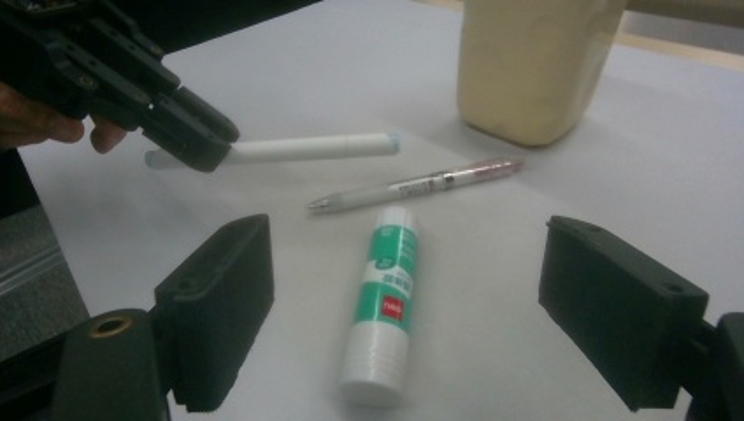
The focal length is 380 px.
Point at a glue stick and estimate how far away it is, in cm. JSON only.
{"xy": [372, 371], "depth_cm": 14.3}
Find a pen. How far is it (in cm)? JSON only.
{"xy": [493, 169], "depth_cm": 25.2}
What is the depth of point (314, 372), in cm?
17.1
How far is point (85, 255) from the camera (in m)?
0.233
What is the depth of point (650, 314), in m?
0.067
